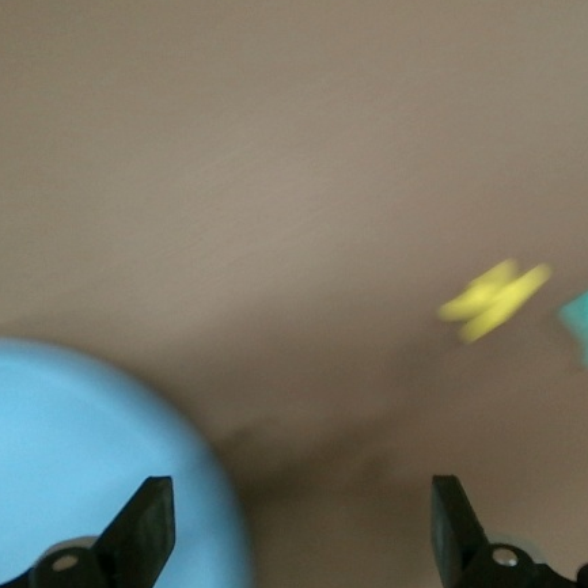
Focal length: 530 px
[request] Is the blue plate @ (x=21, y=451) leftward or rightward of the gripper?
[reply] left
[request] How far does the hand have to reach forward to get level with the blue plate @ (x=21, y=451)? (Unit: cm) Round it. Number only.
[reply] 5
